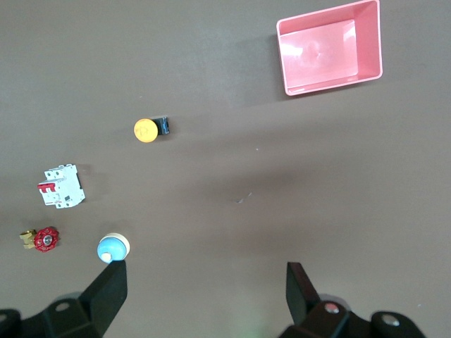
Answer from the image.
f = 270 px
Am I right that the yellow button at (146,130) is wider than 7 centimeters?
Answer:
nope
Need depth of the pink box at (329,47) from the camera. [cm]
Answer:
around 46.2 centimeters
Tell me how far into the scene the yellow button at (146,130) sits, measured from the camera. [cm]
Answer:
around 44.7 centimeters
